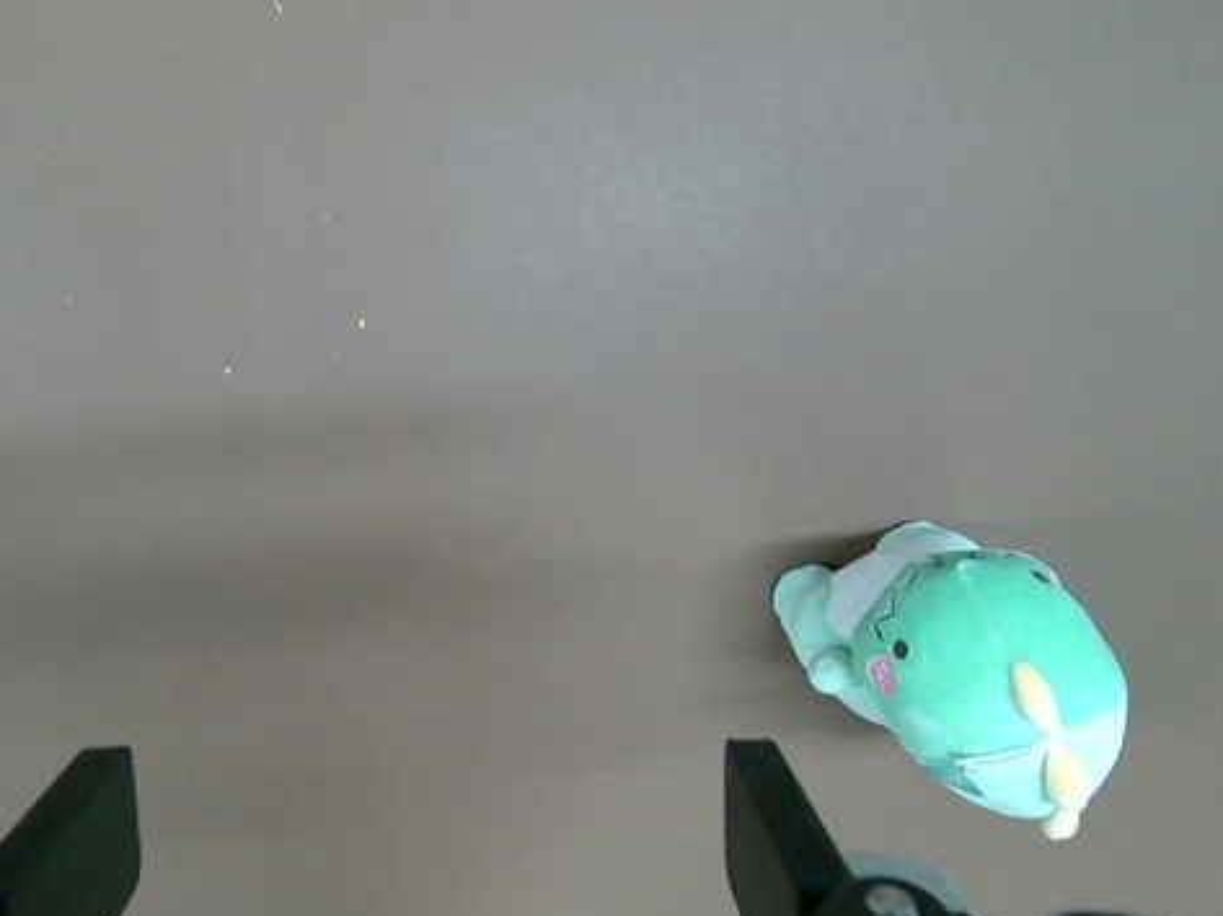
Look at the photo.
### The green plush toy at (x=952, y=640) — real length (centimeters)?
14.6 cm

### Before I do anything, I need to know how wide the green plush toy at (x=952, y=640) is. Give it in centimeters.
9.8 cm

